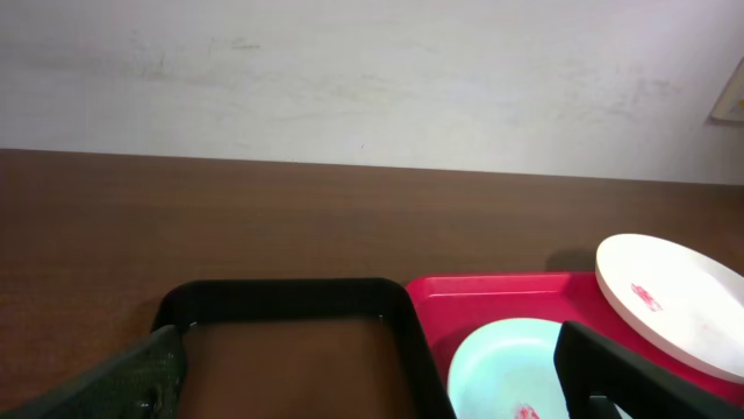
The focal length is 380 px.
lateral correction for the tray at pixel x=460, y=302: Right.
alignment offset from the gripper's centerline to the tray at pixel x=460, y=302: Right by 87 millimetres, then down by 172 millimetres.
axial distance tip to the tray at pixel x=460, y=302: 224 millimetres.
